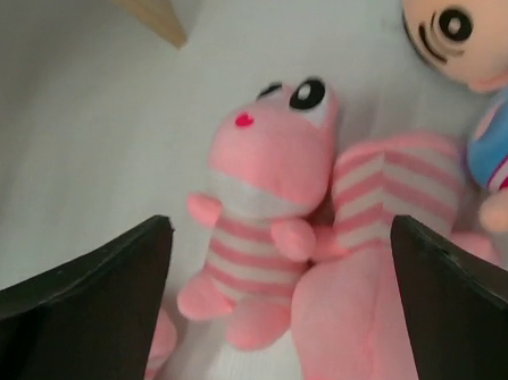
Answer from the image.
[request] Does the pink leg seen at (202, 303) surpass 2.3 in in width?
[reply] no
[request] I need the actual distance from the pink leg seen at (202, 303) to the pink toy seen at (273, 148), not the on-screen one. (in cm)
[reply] 13.1
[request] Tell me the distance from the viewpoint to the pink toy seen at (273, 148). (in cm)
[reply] 29.3
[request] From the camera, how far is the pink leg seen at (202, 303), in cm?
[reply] 32.8
